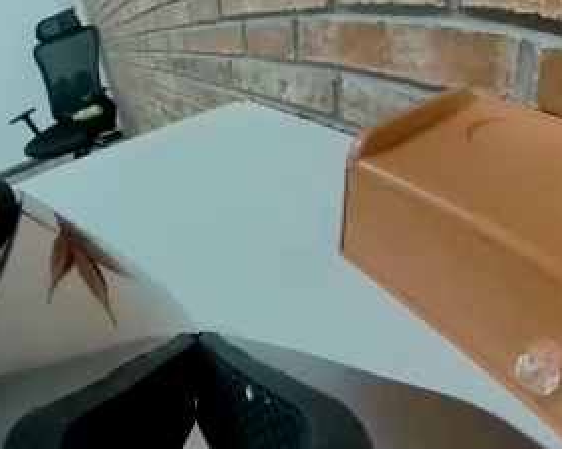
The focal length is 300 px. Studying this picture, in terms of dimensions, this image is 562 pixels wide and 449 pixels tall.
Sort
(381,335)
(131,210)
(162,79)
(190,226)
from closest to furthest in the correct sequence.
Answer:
1. (381,335)
2. (190,226)
3. (131,210)
4. (162,79)

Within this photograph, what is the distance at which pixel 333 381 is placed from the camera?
14.9 cm

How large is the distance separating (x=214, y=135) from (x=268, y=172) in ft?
0.412

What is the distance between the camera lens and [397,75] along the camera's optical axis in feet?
0.835

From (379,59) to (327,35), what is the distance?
0.222 ft

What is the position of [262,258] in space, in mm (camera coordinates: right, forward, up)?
(-11, 201, -22)

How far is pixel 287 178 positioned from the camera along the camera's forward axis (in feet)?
0.904

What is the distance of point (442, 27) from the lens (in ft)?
0.662

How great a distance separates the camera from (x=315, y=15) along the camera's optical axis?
285 millimetres

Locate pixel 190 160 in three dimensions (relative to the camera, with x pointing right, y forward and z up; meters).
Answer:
(-0.098, 0.321, 0.071)

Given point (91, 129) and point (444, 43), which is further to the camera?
point (91, 129)

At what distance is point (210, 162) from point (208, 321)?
19.3 cm

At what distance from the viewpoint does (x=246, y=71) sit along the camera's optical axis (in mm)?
432

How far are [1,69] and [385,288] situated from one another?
2789 mm

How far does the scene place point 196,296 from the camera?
0.177 m

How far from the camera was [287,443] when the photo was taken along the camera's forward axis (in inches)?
2.78

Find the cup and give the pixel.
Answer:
(41, 303)

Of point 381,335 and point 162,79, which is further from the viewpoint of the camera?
point 162,79
